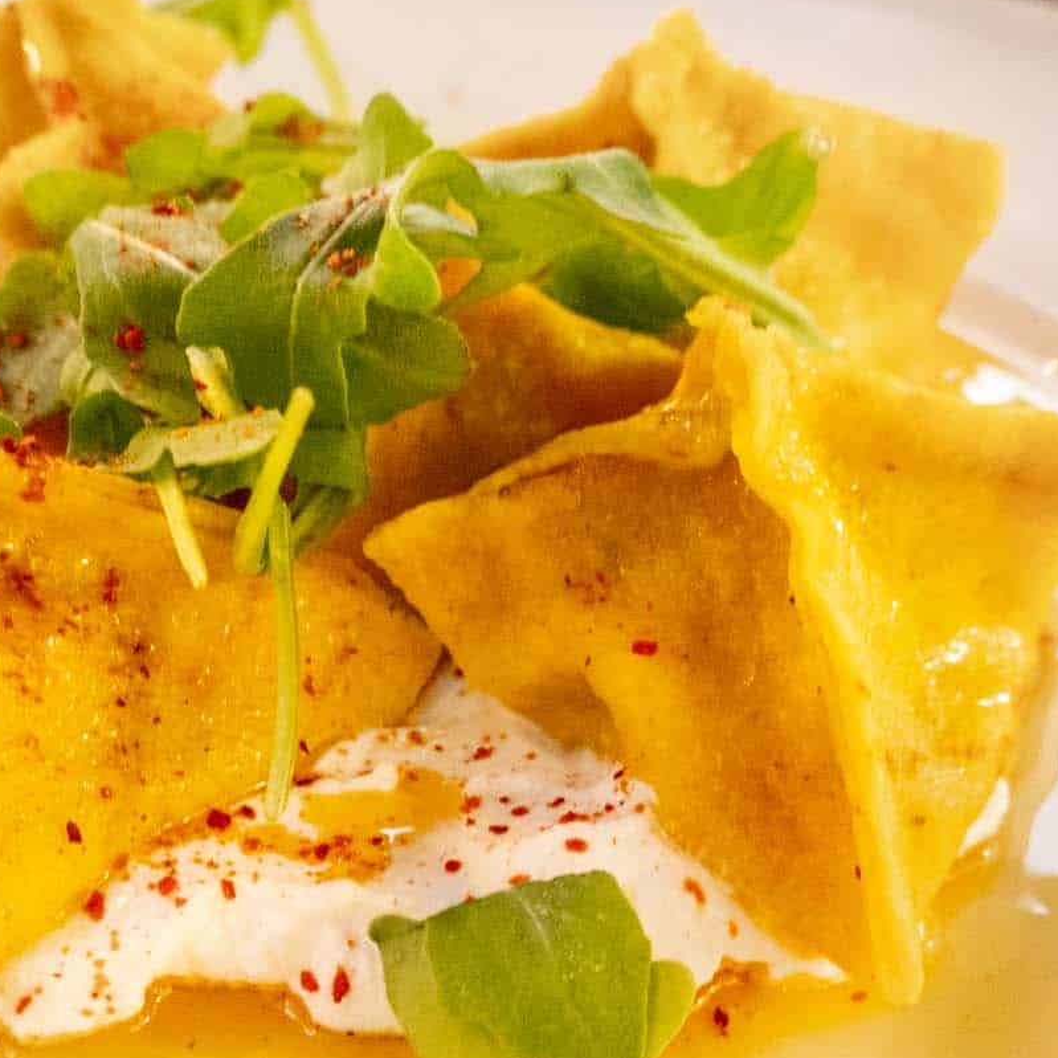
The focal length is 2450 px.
3D distance between the white labneh near (355, 875) and the garnish of greens near (315, 295) ... 5 cm
camera range to the garnish of greens near (315, 295) ... 22 cm
the dumpling near (779, 616) breadth ... 6 cm
